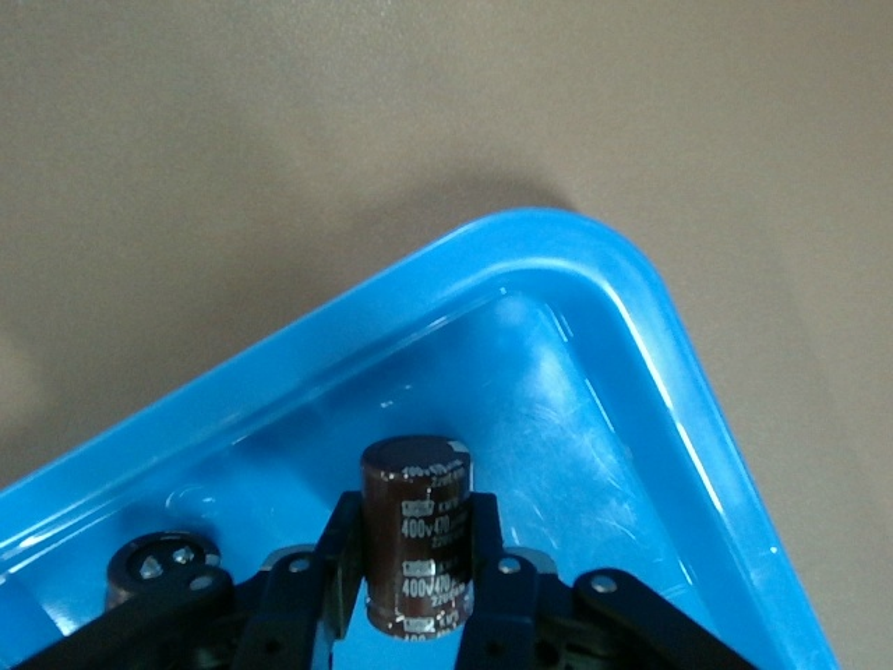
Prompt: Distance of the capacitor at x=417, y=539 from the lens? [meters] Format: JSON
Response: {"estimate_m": 0.131}

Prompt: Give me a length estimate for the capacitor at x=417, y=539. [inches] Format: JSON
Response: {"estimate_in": 2.0}

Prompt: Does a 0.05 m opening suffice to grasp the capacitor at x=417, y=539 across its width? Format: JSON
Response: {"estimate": true}

